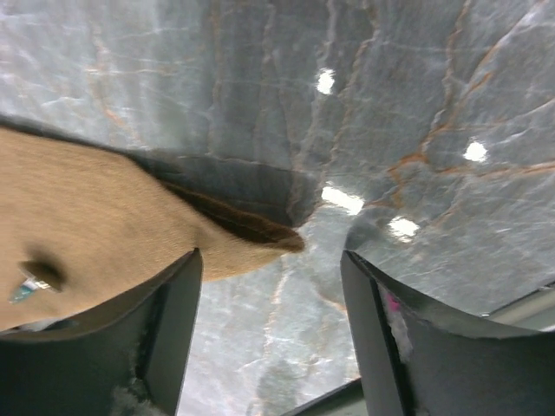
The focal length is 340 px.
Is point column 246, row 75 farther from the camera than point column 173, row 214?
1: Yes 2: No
2
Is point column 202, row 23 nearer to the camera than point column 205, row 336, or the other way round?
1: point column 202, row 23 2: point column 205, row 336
1
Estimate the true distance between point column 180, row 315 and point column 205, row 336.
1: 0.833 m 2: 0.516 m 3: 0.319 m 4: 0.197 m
4
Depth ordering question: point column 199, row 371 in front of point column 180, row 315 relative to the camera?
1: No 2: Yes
1
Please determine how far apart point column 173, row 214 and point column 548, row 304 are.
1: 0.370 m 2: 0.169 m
2
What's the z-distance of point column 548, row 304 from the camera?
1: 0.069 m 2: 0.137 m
2
